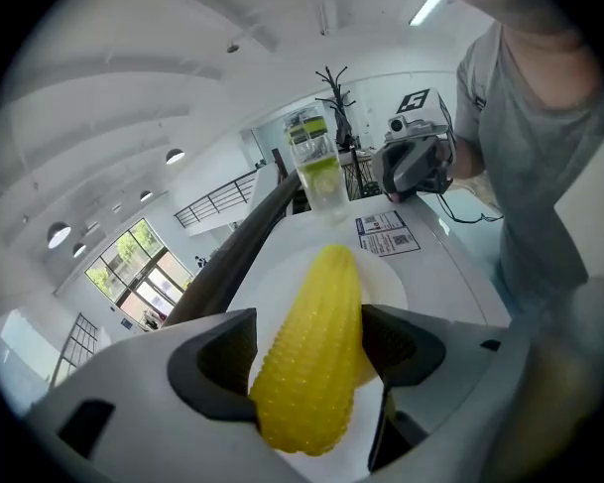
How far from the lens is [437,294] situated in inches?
4.10

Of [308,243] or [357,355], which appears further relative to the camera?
[308,243]

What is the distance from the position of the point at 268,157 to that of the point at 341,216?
5.55m

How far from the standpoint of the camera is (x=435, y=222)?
0.539 feet

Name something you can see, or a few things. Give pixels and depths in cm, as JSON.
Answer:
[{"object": "plate", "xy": [272, 286], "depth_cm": 18.0}, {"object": "cob", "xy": [311, 351], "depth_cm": 6.4}]

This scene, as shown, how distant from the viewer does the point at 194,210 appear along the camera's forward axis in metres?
5.30

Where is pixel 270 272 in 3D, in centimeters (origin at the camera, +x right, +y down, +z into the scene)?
(-4.3, 4.2, 20.0)

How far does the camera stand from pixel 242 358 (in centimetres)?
6.4

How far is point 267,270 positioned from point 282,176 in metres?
4.29

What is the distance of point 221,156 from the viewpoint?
3.92 m

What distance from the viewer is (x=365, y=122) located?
3441mm

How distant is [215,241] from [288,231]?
7514 millimetres

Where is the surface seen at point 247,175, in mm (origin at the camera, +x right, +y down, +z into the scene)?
(-1696, -2043, 4262)

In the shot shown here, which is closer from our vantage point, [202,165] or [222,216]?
[202,165]

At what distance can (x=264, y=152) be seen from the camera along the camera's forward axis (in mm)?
4726

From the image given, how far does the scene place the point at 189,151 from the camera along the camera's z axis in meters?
3.67

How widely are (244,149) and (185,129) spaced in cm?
194.3
